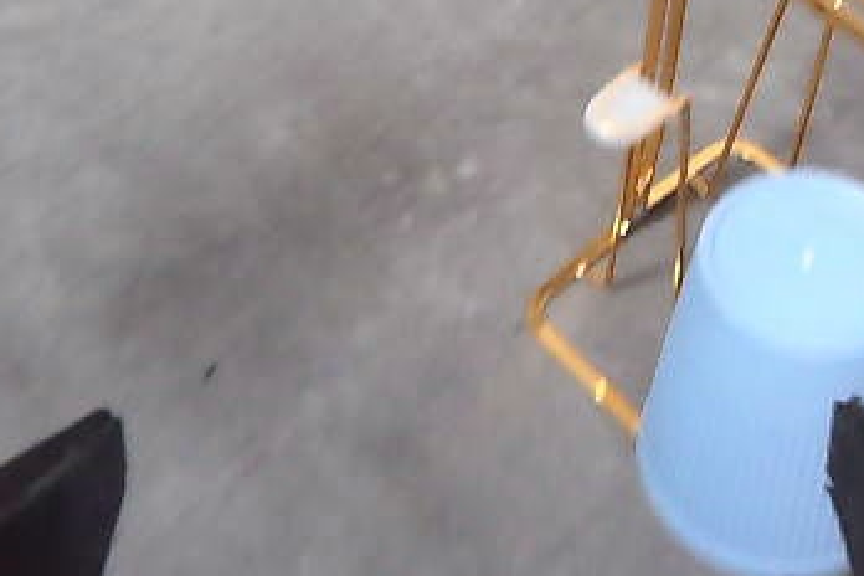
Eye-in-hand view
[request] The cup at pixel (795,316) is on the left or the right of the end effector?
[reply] I'm going with right.
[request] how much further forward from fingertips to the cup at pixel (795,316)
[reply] 14cm.
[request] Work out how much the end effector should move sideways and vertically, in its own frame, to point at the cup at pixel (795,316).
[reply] Move the gripper 8cm right and 6cm down.
